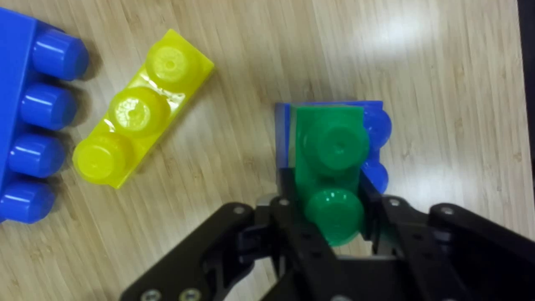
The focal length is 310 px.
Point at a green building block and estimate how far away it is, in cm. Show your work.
Pixel: (334, 144)
Edge pixels: (294, 176), (359, 175)
Apparent size = sqrt((359 - 294)^2 + (176 - 175)^2) = 65 px
True size ≈ 2.9 cm
Depth = focal length * true size / apparent size = 310 * 2.9 / 65 = 13.8 cm
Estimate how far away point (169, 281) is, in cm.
8.4
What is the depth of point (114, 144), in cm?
16.3
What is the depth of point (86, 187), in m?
0.216
